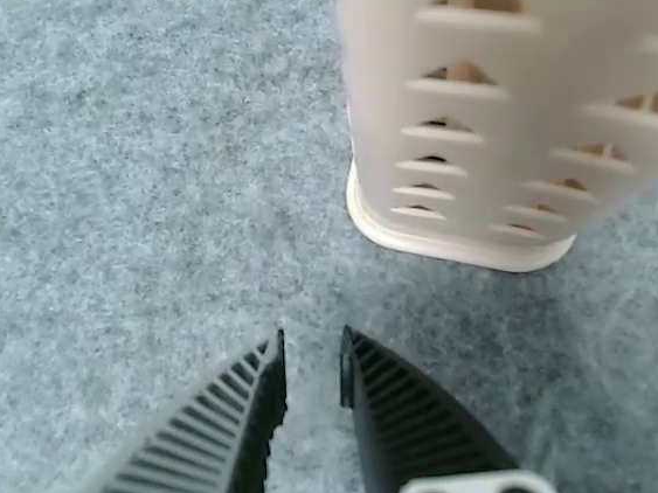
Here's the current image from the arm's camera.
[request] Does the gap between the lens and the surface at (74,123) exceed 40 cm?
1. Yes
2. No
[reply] 2.
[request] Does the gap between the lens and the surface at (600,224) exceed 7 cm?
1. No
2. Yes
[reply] 2.
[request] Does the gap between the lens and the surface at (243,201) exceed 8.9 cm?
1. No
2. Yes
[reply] 2.
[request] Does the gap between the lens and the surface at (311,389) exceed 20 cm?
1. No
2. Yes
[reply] 1.
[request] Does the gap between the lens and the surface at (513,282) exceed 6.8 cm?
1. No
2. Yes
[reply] 2.
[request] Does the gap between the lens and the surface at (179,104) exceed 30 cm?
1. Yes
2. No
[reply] 2.
